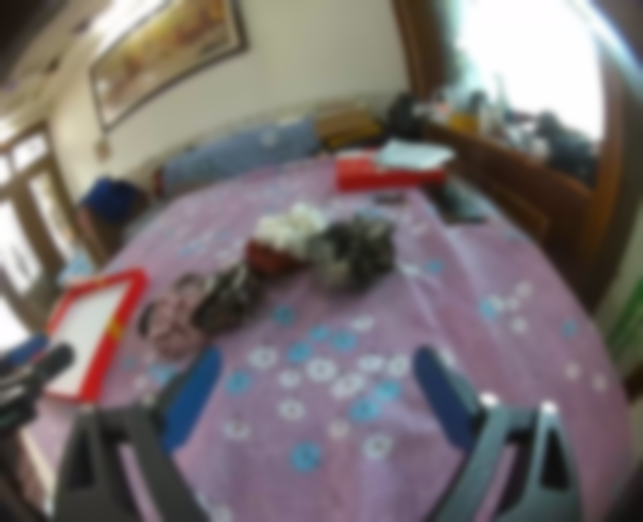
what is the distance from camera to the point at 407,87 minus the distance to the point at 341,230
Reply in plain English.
The distance from the camera to the point at 407,87 exceeds that to the point at 341,230 by 107.2 centimetres.

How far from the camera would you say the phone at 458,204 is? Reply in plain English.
Along the camera's viewing axis, the phone at 458,204 is 36.0 centimetres out.

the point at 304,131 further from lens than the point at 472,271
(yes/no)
Yes.

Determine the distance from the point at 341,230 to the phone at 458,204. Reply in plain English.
The distance separating the point at 341,230 and the phone at 458,204 is roughly 24.0 centimetres.

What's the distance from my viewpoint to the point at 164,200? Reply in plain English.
The z-distance from the camera to the point at 164,200 is 178.5 centimetres.

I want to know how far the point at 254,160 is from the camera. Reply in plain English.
In this image, the depth of the point at 254,160 is roughly 158.2 centimetres.

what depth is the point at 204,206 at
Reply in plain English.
The z-distance from the camera to the point at 204,206 is 62.2 centimetres.

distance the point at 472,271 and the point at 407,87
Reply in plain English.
The distance separating the point at 472,271 and the point at 407,87 is roughly 185.8 centimetres.

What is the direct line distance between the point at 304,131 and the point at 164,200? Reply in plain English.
Taking depth into account, the point at 304,131 and the point at 164,200 are 132.3 centimetres apart.

